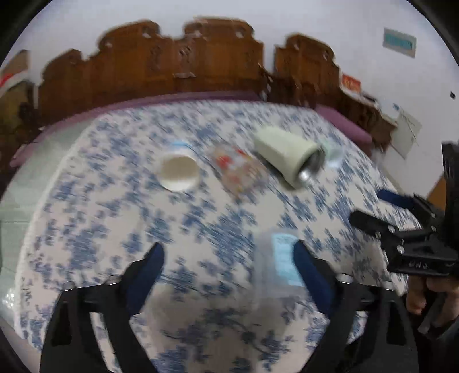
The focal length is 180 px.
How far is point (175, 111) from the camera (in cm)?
55.0
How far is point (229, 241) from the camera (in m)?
0.235
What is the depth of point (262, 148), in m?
0.341
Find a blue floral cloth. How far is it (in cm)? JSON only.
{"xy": [106, 207], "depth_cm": 24.8}
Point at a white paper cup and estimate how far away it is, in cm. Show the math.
Pixel: (179, 170)
Opposite edges: (157, 166), (199, 166)
Size in the image = 199 - 157 = 42 px
Actual size: about 6.5 cm
Depth = focal length * actual size / size in the image = 180 * 6.5 / 42 = 27.9 cm
